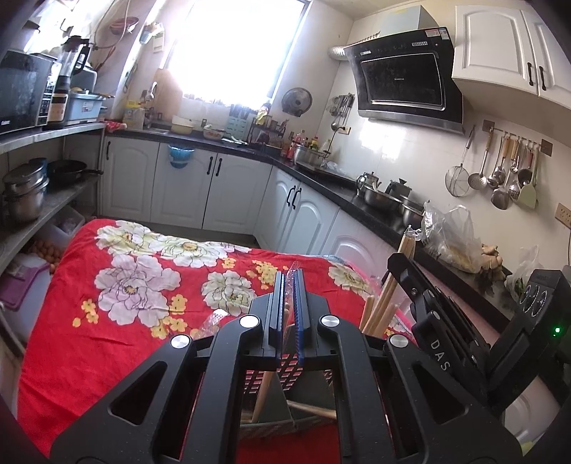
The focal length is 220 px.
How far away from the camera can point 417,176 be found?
109.4 cm

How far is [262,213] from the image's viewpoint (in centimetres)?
162.6

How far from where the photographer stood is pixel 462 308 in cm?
38.9

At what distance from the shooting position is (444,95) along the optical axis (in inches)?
29.76

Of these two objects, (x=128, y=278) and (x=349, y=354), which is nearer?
(x=349, y=354)

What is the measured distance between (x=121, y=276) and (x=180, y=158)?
1.107 metres

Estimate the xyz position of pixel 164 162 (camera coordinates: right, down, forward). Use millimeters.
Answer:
(-785, -423, 1241)

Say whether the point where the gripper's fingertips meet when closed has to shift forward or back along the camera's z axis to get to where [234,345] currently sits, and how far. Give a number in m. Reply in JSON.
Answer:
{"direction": "back", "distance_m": 0.063}

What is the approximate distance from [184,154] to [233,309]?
3.820ft

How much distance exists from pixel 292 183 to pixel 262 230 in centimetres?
48.9

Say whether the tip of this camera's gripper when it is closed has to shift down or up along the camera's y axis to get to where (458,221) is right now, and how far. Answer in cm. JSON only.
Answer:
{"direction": "up", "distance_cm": 5.5}

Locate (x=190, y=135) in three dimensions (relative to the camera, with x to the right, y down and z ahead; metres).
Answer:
(-0.737, -0.717, 1.499)

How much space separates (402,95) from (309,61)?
1205mm

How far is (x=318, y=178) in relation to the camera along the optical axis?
113.2cm

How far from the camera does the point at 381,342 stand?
2.84 inches

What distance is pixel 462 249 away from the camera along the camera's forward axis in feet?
1.611

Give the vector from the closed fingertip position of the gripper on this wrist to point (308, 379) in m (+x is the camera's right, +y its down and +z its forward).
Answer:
(0.026, 0.132, 0.069)

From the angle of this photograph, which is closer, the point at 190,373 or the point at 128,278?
the point at 190,373

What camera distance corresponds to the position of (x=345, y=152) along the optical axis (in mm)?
1713

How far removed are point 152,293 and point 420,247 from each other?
0.642 m

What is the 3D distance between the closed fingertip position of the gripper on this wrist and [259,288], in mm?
312

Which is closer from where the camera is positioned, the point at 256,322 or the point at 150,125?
the point at 256,322

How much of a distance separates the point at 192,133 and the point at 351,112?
1.352m

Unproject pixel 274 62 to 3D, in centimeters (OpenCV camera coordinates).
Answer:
(-9.8, -161.7, 172.0)

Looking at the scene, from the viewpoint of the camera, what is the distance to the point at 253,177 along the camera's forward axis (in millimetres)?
1532

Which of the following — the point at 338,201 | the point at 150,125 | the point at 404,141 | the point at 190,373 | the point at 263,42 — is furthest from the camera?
the point at 263,42

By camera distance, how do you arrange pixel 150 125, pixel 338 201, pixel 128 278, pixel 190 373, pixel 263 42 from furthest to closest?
pixel 263 42, pixel 150 125, pixel 338 201, pixel 128 278, pixel 190 373
